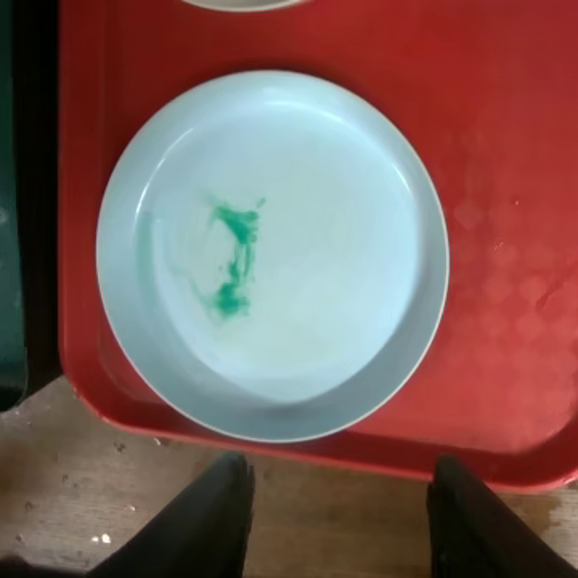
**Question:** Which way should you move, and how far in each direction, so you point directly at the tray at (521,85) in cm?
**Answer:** 8.8 right; 5.6 up

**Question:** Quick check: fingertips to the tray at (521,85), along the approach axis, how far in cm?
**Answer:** 19.8

